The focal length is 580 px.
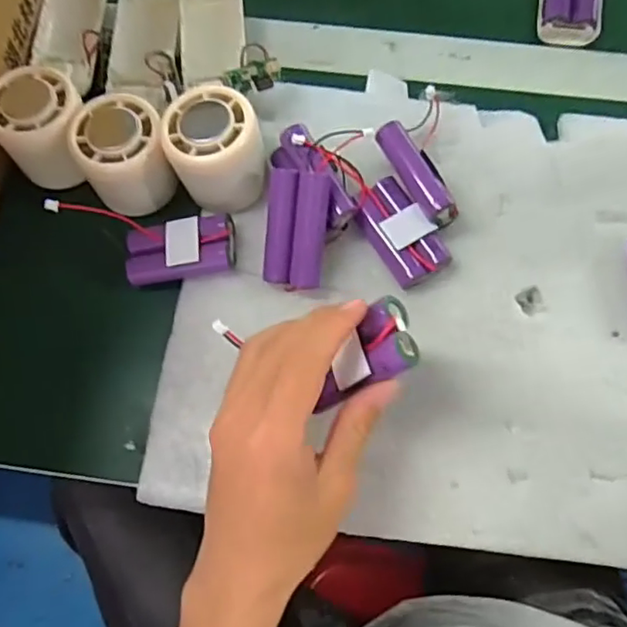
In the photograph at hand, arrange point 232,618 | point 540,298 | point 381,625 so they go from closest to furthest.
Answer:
point 232,618
point 540,298
point 381,625

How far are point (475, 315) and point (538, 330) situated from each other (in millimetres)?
38

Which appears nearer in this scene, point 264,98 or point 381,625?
point 264,98

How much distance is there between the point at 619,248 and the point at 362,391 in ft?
0.672

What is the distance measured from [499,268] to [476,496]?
0.139m

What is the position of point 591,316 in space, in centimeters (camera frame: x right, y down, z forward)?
(16.7, 0.3, 35.2)

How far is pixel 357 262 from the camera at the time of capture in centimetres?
36.3

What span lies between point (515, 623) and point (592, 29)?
449mm

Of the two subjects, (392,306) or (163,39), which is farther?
(163,39)

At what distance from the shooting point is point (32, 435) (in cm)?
36.2

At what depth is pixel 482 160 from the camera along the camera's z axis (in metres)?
0.386

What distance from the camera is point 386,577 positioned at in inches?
23.75

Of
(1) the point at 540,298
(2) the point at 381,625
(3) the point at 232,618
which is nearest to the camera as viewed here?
(3) the point at 232,618

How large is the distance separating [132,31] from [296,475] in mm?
329

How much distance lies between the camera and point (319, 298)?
0.355 metres

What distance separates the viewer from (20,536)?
1066 millimetres

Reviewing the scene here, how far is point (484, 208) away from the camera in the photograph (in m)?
0.377

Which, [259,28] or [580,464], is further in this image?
[259,28]

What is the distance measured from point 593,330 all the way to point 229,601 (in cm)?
25.3

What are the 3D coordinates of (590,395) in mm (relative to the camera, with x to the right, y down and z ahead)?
(158, 48, 334)

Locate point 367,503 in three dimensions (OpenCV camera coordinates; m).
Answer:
(0.030, 0.105, 0.321)

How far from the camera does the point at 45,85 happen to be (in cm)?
35.9

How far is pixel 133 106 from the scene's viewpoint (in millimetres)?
354
